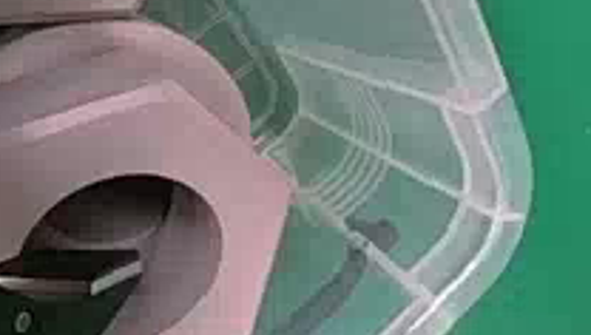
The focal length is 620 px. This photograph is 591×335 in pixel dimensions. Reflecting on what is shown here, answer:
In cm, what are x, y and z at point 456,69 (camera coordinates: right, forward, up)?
(4.2, 15.4, 2.5)

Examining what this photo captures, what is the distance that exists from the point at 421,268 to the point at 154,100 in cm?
9.2

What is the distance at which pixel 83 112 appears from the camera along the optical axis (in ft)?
0.55

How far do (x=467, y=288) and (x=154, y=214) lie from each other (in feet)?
0.36

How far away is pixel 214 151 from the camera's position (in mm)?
186

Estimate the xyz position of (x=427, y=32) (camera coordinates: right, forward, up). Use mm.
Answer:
(34, 151, 34)

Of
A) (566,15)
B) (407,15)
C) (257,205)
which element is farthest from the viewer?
(566,15)

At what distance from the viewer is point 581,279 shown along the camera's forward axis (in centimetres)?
45.0

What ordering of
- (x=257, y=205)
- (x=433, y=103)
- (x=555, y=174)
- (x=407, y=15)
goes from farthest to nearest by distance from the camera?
(x=555, y=174) → (x=257, y=205) → (x=433, y=103) → (x=407, y=15)

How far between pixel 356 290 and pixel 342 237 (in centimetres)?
2.5

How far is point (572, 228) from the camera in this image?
1.399ft

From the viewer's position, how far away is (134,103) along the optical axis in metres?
0.17

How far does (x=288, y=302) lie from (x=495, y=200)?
81 millimetres

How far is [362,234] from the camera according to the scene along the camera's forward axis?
21.6cm

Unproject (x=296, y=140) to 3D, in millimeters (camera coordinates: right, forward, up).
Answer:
(1, 274, 12)

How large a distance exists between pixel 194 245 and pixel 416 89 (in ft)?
0.29

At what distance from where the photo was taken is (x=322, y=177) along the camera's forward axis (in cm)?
24.8

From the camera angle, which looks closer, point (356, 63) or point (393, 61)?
point (393, 61)

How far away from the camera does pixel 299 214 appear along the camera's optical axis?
0.24 metres

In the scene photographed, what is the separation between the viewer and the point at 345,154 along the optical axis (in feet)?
0.81

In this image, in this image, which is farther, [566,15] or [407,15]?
[566,15]

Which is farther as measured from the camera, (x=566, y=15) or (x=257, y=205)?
(x=566, y=15)
